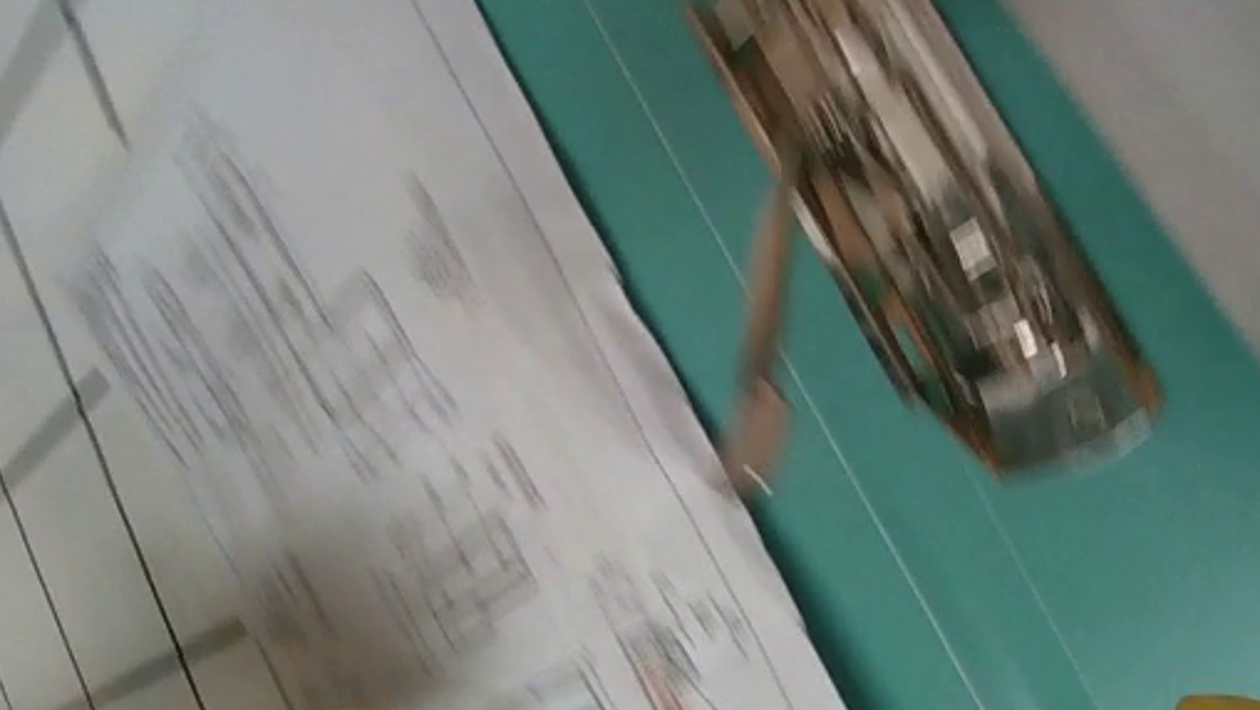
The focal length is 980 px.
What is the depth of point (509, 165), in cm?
20.8
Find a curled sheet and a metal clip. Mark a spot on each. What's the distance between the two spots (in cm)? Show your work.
Curled sheet: pixel (350, 296), depth ≈ 24.8 cm
Metal clip: pixel (985, 311), depth ≈ 15.7 cm
Offset across the image ≈ 14.1 cm
Depth offset = 24.8 − 15.7 = 9.1 cm
Distance = √(offset across the image² + depth offset²) = √(14.1² + 9.1²) = 16.8 cm
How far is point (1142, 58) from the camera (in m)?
0.137
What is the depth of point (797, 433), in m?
0.182
